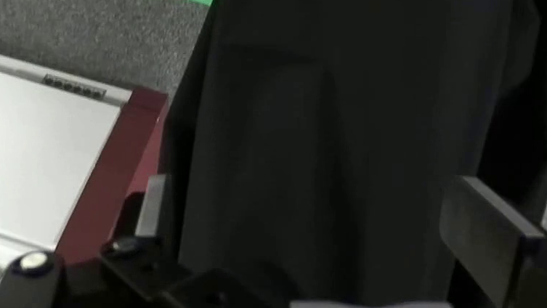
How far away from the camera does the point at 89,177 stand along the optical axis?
6.431 ft

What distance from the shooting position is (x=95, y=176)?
6.436 ft

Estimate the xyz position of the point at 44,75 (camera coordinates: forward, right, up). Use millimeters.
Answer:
(2224, -1079, 372)

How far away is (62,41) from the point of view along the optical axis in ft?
6.819

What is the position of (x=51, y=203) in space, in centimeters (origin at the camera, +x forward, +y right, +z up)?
(187.8, -87.6, -19.8)

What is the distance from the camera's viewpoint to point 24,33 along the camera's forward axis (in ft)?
6.847

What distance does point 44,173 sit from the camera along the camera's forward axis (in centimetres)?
193.6

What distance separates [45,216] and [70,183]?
165 millimetres

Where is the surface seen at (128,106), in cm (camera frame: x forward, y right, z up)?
(217.9, -65.7, 21.5)

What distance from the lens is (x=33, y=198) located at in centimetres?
187.3

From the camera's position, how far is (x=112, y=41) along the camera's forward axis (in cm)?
201.7

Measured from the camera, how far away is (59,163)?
197.3cm

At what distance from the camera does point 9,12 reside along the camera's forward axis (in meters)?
1.996
